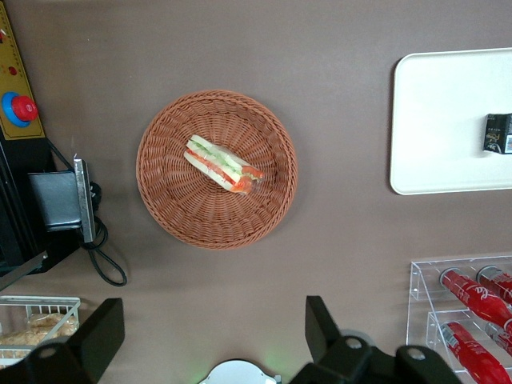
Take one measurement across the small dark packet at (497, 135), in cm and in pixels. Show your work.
Real size ≈ 7.2 cm
Edge pixels: (497, 114), (497, 153)
Size in pixels = 153 − 114 = 39 px
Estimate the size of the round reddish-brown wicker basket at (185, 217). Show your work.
Real size ≈ 29.2 cm
Edge pixels: (136, 170), (297, 170)
Size in pixels = 297 − 136 = 161 px
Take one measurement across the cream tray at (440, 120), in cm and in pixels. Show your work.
Real size ≈ 26.8 cm
Edge pixels: (450, 51), (450, 192)
Size in pixels = 192 − 51 = 141 px
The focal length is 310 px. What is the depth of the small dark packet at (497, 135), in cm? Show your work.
Depth = focal length × real size ÷ size in pixels = 310 × 7.2 ÷ 39 = 57.2 cm
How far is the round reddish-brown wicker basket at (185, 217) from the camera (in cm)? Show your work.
Depth = focal length × real size ÷ size in pixels = 310 × 29.2 ÷ 161 = 56.2 cm
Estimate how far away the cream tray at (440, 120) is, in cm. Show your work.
Depth = focal length × real size ÷ size in pixels = 310 × 26.8 ÷ 141 = 58.9 cm
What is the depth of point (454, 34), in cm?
55.9
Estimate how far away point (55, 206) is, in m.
0.567
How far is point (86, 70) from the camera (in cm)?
57.4
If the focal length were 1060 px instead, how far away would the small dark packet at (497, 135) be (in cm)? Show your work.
Depth = focal length × real size ÷ size in pixels = 1060 × 7.2 ÷ 39 = 195.7 cm
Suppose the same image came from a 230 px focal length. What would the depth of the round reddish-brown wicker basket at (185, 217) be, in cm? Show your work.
Depth = focal length × real size ÷ size in pixels = 230 × 29.2 ÷ 161 = 41.7 cm
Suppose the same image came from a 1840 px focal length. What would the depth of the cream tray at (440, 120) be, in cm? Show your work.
Depth = focal length × real size ÷ size in pixels = 1840 × 26.8 ÷ 141 = 349.7 cm
